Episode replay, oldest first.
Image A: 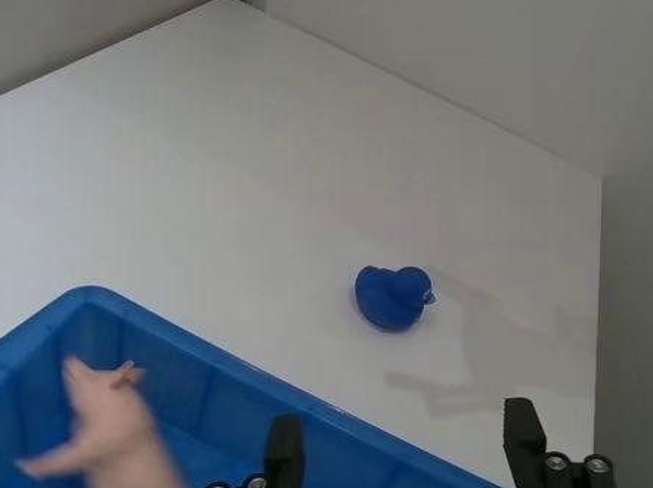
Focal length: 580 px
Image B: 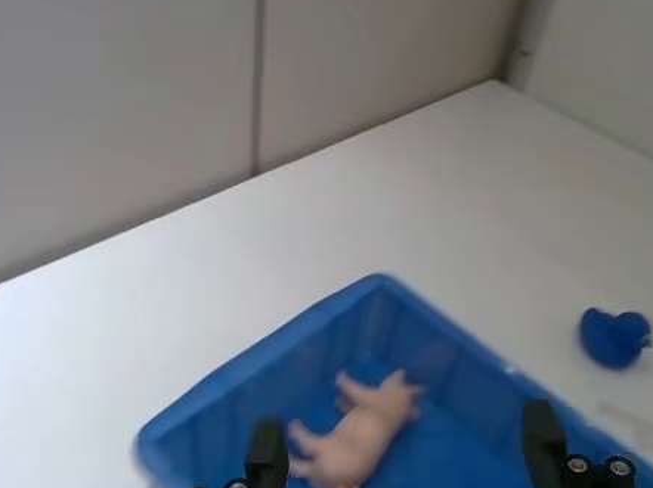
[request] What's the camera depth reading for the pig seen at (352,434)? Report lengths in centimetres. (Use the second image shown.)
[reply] 32.0 cm
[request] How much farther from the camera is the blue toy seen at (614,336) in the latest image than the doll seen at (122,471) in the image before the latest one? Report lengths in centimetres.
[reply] 18.0 cm
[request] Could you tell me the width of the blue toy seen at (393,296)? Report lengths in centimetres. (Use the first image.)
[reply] 5.2 cm
